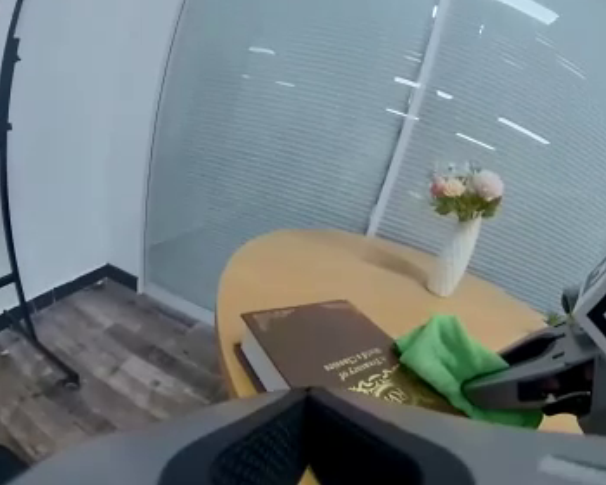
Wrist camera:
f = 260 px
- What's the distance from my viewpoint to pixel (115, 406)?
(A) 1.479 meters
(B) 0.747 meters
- (B) 0.747 meters
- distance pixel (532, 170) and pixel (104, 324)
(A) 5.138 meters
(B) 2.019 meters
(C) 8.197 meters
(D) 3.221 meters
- (B) 2.019 meters
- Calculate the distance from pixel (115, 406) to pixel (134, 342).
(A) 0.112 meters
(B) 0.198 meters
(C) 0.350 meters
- (C) 0.350 meters
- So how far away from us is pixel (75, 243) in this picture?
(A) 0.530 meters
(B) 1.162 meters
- (B) 1.162 meters
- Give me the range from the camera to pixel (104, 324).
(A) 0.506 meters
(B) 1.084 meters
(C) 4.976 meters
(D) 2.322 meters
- (B) 1.084 meters
